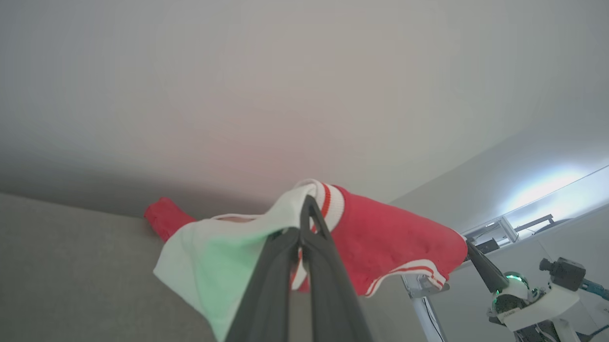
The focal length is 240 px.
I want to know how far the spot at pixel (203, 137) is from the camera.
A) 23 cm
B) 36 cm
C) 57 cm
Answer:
B) 36 cm
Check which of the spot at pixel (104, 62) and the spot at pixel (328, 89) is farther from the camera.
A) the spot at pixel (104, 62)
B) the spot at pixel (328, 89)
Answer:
B) the spot at pixel (328, 89)
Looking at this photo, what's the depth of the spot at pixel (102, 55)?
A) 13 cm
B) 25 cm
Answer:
B) 25 cm
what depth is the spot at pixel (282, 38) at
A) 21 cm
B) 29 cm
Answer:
B) 29 cm
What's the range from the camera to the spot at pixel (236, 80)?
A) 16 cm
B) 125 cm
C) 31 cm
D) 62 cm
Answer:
C) 31 cm
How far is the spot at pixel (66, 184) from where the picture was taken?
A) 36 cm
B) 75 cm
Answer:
A) 36 cm
